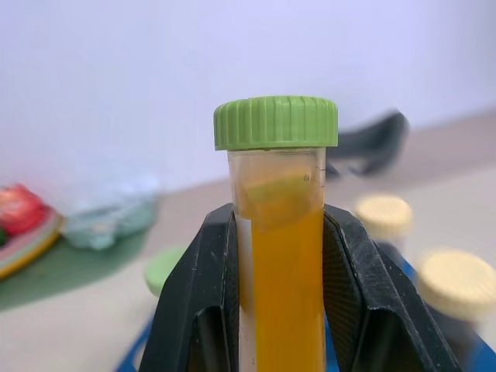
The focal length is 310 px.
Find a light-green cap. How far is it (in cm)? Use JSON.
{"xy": [262, 123], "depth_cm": 7.0}
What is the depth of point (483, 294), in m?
0.141
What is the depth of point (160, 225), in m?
0.482
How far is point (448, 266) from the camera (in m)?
0.151
